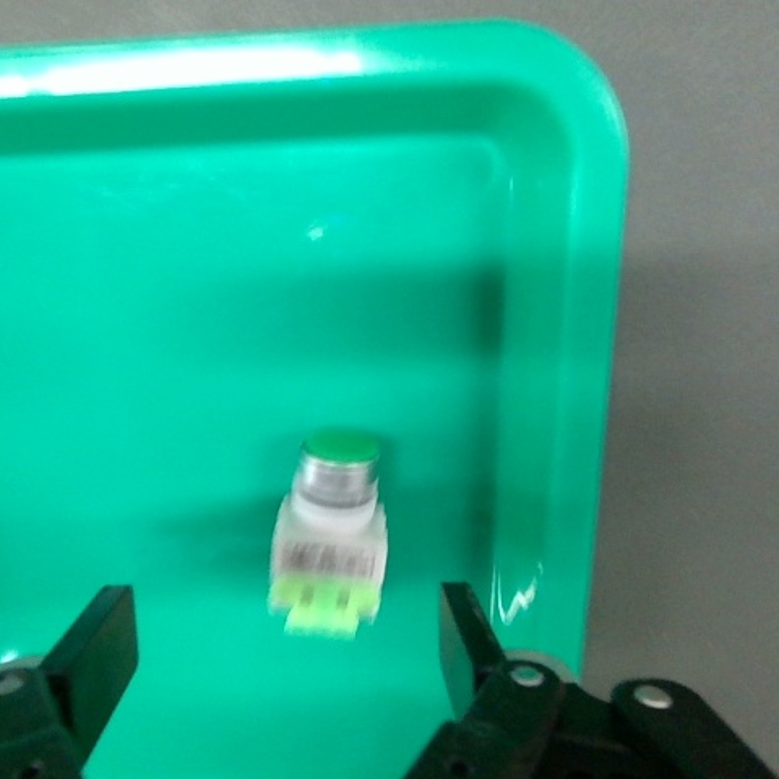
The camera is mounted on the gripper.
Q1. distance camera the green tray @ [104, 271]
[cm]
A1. 20.4 cm

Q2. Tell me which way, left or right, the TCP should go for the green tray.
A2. left

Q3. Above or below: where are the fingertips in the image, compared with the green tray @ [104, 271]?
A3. below

